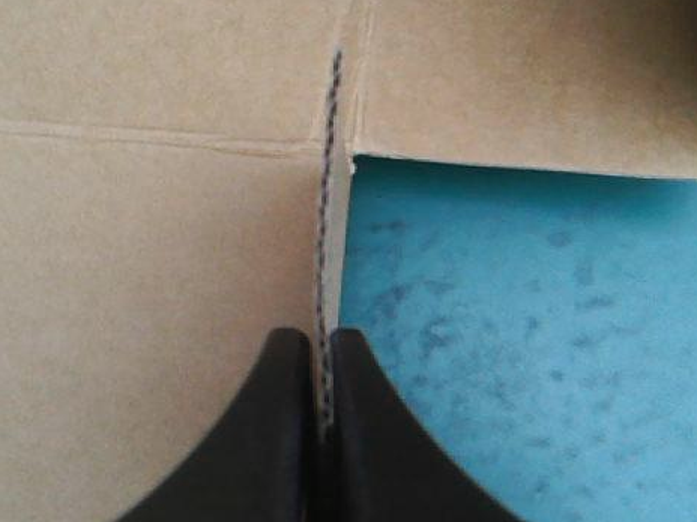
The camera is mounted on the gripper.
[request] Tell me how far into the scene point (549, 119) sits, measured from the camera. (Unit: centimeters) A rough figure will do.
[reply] 19 cm
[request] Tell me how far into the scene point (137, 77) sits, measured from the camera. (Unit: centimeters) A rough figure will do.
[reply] 21 cm
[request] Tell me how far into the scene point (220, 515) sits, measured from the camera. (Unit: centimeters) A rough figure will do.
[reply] 7 cm
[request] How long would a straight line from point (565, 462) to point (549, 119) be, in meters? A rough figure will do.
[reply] 0.09 m
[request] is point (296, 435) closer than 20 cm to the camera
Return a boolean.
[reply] True
